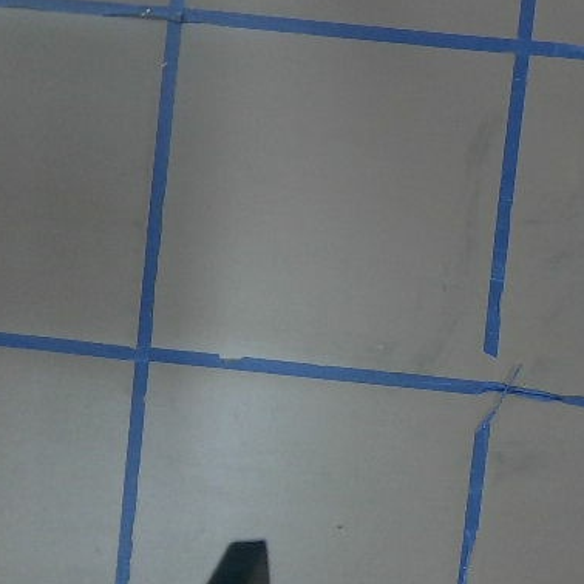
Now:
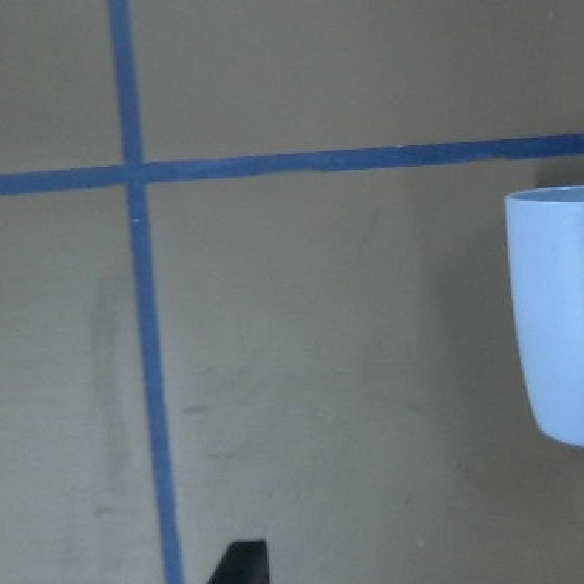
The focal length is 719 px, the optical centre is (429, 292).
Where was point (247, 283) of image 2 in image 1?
out of view
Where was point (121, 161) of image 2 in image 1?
[516, 36]
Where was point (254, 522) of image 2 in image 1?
[557, 312]
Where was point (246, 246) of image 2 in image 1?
out of view
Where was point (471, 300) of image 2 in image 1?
out of view
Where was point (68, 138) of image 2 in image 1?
[483, 16]
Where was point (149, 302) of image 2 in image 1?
[515, 139]
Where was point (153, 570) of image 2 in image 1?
[476, 338]
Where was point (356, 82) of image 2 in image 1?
out of view
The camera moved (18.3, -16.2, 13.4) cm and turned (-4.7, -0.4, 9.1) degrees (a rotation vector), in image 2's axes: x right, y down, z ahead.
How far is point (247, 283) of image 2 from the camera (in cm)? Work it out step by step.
Match in image 1: out of view, so can't triangulate
Depth: about 35.7 cm
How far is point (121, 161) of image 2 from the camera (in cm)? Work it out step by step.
Match in image 1: (516, 36)
Lens distortion: small
Without the rotation = (516, 36) rotated by (4.7, 0.4, -9.1) degrees = (476, -44)
Disparity in x = 476 - 121 = 355 px
Pixels from centre = 476 - 429 = 47 px
Depth = (focal length * move right - pixels from centre * move ahead) / disparity = (719 * 18.3 - 47 * 13.4) / 355 = (13157.7 - 629.8) / 355 = 12527.9 / 355 = 35.3 cm
